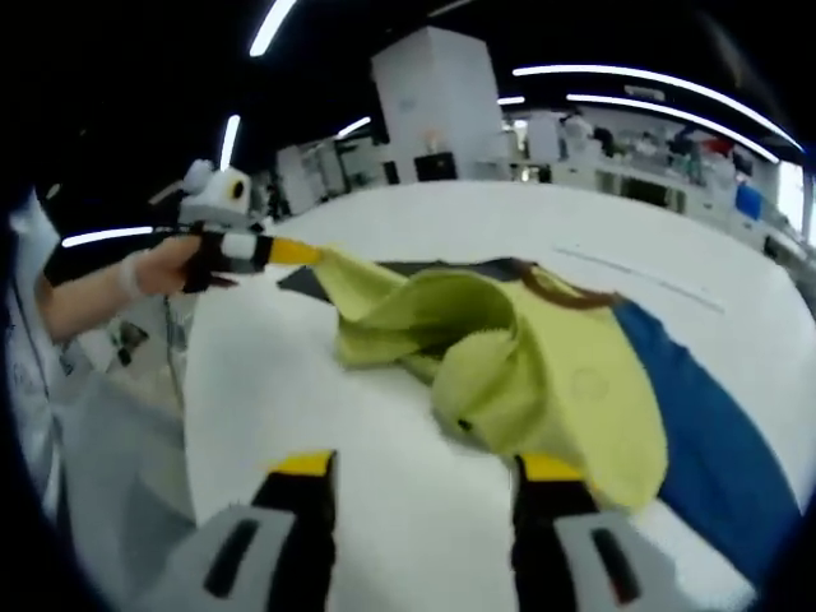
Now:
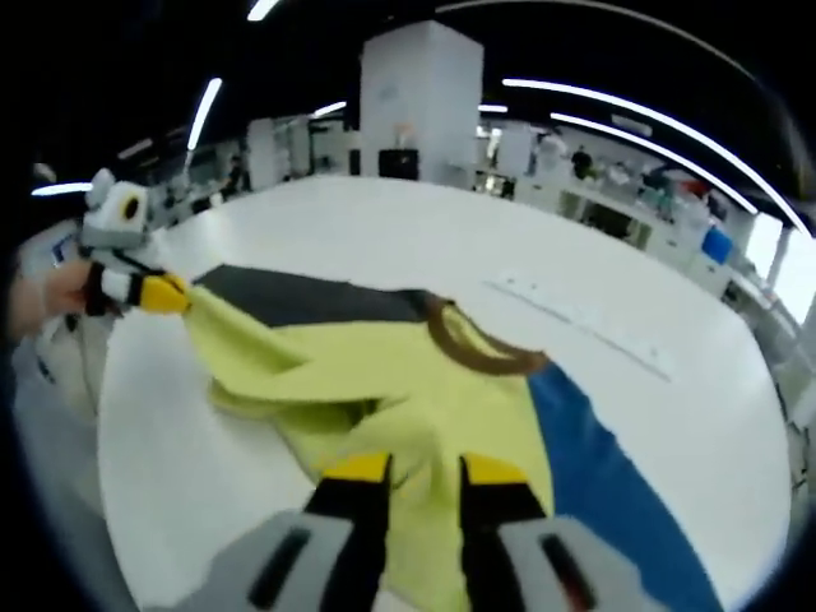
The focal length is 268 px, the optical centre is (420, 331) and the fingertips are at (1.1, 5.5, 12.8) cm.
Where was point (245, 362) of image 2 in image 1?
[381, 303]
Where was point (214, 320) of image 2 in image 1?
[347, 270]
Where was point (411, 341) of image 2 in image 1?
[512, 293]
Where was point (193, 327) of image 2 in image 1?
[324, 277]
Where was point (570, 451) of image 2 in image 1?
[655, 360]
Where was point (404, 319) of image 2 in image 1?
[501, 280]
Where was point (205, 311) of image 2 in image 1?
[337, 263]
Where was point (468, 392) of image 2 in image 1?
[566, 322]
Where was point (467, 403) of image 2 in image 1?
[566, 330]
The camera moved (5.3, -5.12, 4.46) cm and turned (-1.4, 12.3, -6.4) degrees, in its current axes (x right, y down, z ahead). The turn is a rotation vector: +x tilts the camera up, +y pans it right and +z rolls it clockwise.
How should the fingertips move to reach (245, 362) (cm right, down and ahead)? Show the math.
In image 1: (381, 303)
Lens distortion: too large to triangulate
Estimated depth ~ 18.7 cm
Right of the camera ~ -14.5 cm
Down from the camera ~ 2.6 cm
Offset = (right, down, depth) - fingertips = (-14.5, 2.6, 18.7) - (1.1, 5.5, 12.8) = (-15.6, -2.9, 5.9) cm
Between the fingers? no
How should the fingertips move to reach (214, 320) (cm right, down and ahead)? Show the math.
In image 1: (347, 270)
Lens distortion: too large to triangulate
Estimated depth ~ 18.2 cm
Right of the camera ~ -17.8 cm
Down from the camera ~ -1.0 cm
Offset = (right, down, depth) - fingertips = (-17.8, -1.0, 18.2) - (1.1, 5.5, 12.8) = (-18.9, -6.5, 5.4) cm
Between the fingers? no
